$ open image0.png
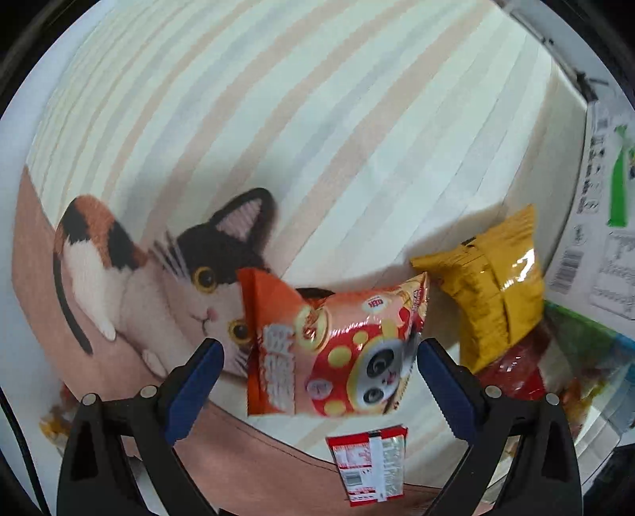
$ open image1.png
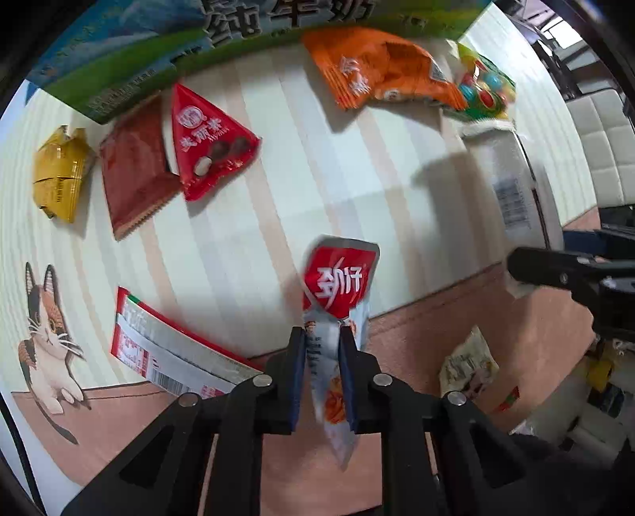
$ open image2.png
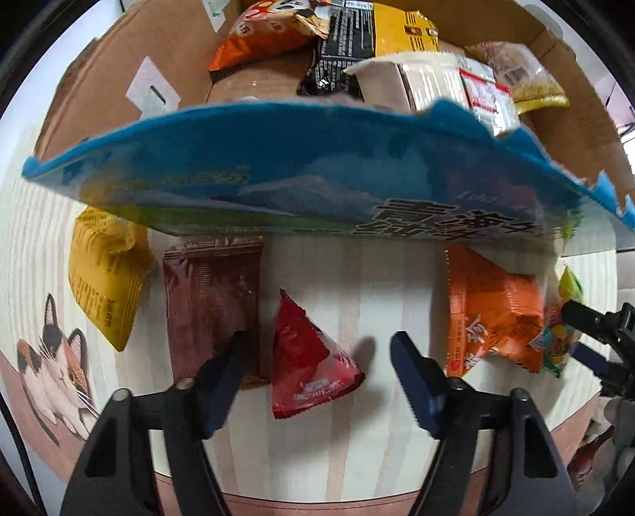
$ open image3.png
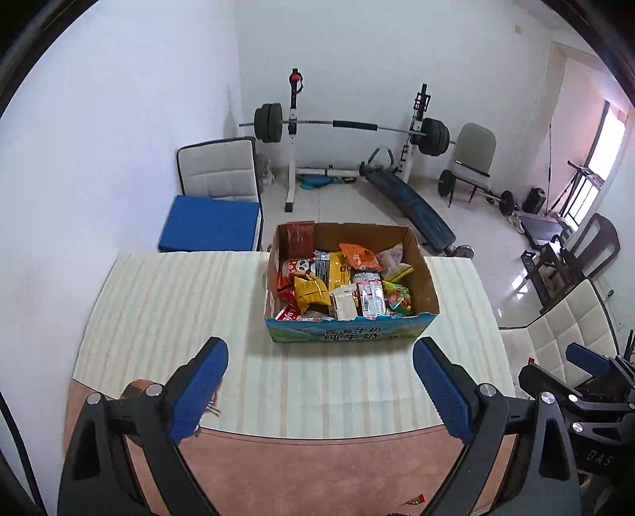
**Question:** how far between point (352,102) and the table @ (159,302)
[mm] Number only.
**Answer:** 1924

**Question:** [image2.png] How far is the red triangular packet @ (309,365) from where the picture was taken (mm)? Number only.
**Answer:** 98

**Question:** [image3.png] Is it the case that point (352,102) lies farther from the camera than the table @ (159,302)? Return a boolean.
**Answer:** true

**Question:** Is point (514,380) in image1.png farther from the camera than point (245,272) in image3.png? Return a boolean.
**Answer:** false

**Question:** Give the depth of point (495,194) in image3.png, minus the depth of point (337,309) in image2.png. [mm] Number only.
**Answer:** 2020

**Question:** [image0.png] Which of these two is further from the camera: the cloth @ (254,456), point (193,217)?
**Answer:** cloth @ (254,456)

